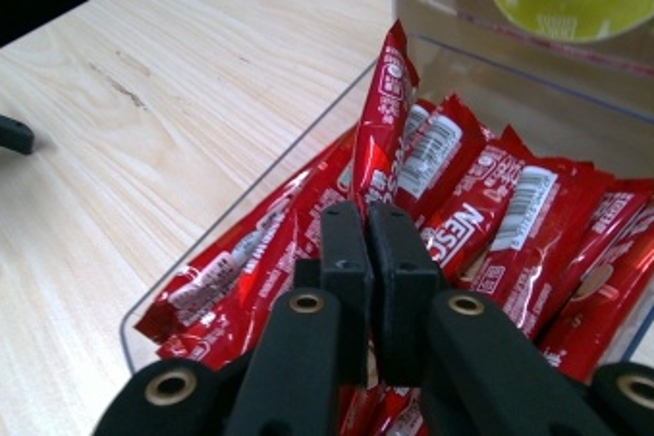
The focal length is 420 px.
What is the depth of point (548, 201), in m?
0.131
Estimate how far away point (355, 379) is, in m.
0.077
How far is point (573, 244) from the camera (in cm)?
12.8
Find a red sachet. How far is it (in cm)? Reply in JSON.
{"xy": [577, 338], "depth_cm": 10.7}
